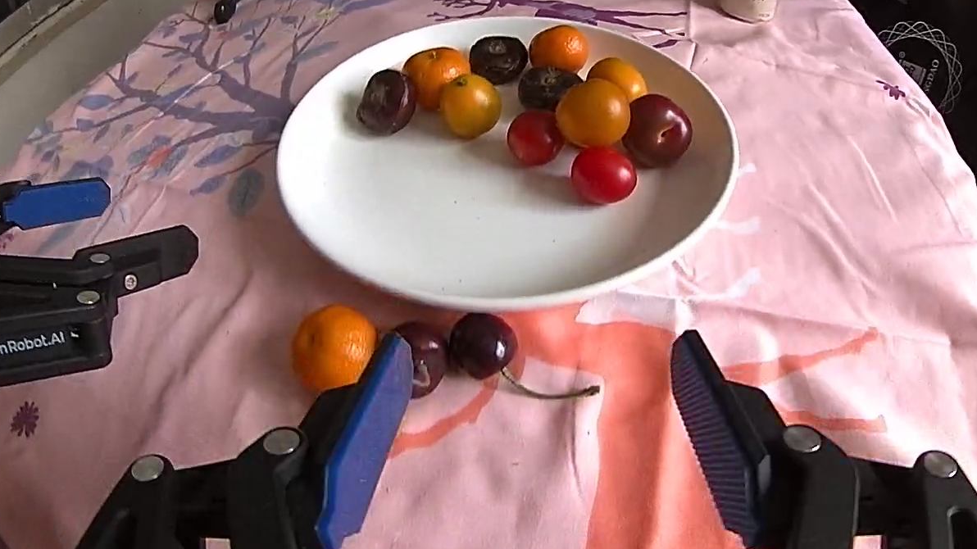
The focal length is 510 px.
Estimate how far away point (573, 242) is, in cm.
24.3
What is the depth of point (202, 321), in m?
0.208
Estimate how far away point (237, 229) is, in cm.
25.2
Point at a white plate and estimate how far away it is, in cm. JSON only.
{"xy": [439, 220], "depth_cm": 25.2}
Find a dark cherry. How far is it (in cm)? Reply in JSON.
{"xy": [499, 61], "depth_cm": 33.3}
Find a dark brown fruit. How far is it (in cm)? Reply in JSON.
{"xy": [385, 108], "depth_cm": 28.5}
